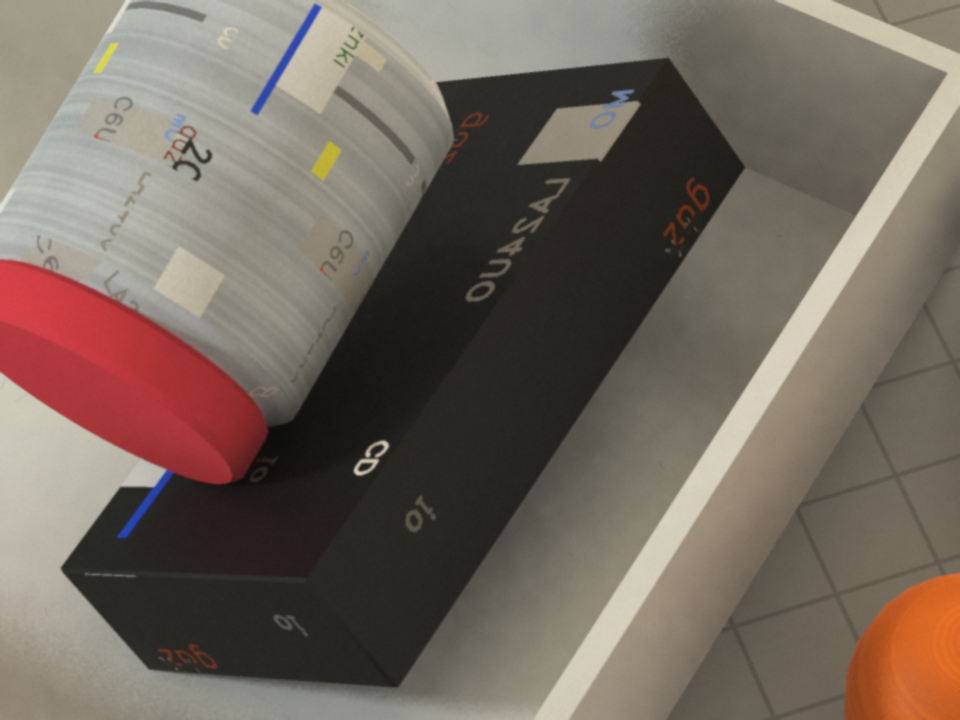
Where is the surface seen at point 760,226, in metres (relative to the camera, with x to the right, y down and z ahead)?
(0.073, -0.035, 0.981)

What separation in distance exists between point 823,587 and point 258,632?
0.149m

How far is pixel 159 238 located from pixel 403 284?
0.088 meters

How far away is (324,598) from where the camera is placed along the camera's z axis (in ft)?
2.721

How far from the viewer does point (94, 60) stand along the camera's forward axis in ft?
2.833

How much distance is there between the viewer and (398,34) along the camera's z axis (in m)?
1.021

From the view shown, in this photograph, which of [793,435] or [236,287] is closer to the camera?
[236,287]

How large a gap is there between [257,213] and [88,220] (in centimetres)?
3.7

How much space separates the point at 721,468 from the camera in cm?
85.4

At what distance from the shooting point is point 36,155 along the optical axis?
857mm

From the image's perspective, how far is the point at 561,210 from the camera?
881 mm

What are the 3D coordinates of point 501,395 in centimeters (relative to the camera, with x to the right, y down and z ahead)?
(0.5, 0.8, 86.7)

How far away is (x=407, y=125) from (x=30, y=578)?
0.159 metres

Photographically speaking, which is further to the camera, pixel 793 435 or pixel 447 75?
pixel 447 75

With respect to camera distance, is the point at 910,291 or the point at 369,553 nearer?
the point at 369,553

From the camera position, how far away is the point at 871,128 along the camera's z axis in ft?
3.117

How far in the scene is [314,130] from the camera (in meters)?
0.841
